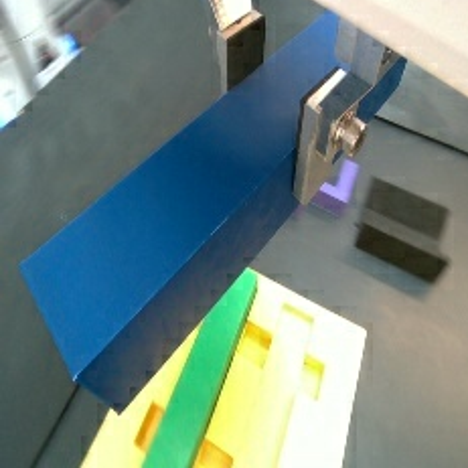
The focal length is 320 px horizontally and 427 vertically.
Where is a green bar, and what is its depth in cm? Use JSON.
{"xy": [181, 432], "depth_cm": 29.3}
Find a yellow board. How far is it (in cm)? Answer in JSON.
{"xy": [286, 398], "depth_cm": 33.8}
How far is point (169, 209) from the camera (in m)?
0.125
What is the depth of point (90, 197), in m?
0.414
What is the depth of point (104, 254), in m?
0.114
